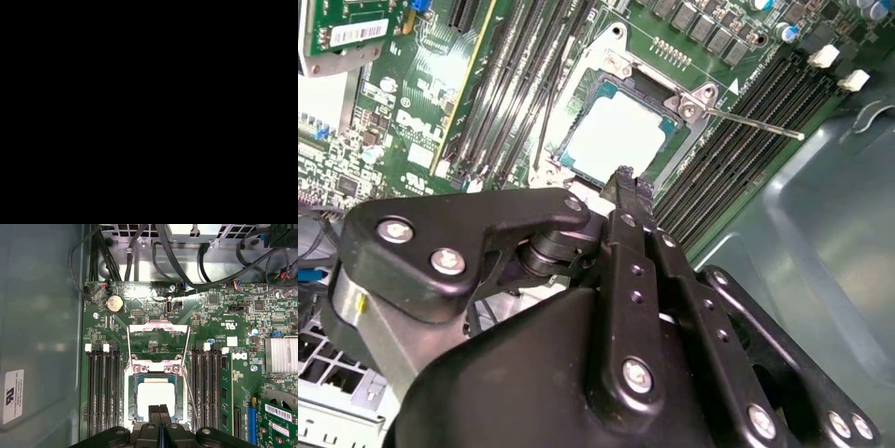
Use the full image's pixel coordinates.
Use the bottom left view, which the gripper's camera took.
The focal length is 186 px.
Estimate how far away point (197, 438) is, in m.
0.100
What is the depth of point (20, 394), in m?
0.120
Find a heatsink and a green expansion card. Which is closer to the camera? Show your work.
Heatsink: at (280, 355), depth ≈ 21.7 cm
Green expansion card: at (279, 415), depth ≈ 17.5 cm
Depths: 17.5 < 21.7
Closer: green expansion card
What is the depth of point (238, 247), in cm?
22.3
